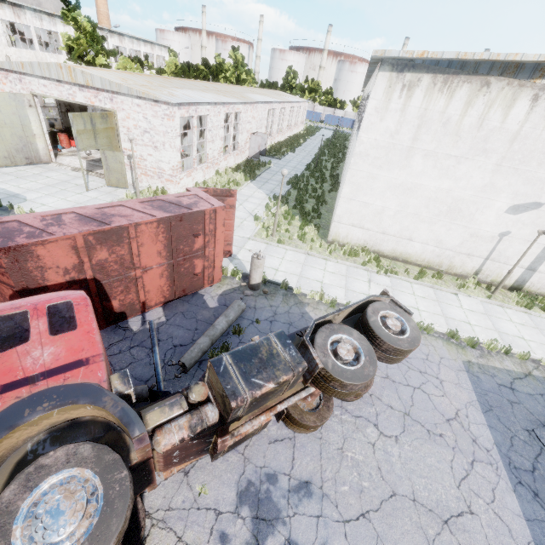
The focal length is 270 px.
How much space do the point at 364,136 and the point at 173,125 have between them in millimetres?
10163

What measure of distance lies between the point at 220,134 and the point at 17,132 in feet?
40.4

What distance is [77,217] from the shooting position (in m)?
6.78

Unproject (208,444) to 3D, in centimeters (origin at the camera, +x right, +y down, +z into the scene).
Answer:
(-111, 296, 468)

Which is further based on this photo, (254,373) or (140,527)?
(140,527)

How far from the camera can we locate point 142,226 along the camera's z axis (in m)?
7.20

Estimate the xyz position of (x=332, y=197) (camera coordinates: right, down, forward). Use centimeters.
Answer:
(476, -598, 2162)

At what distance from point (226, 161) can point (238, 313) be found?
18.1m

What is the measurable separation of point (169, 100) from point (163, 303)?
11456 millimetres

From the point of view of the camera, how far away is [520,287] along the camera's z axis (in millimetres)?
13320

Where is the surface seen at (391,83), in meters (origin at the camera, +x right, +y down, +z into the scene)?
(4.62, -7.37, 10.59)

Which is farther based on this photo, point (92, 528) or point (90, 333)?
point (90, 333)

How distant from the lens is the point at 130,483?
3045mm

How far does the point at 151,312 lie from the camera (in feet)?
28.8

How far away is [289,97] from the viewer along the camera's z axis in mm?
44938

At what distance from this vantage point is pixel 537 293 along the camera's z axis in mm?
13258

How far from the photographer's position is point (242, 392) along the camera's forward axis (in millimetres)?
3832

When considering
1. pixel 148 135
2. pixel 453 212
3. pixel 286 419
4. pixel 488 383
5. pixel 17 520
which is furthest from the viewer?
pixel 148 135

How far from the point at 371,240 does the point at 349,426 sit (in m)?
9.68

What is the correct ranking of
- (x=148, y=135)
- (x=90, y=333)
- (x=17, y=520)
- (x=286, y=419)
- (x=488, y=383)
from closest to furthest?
(x=17, y=520), (x=90, y=333), (x=286, y=419), (x=488, y=383), (x=148, y=135)

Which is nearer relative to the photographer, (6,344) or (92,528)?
(92,528)

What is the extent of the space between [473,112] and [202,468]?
1444 centimetres

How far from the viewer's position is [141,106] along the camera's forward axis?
14742 millimetres
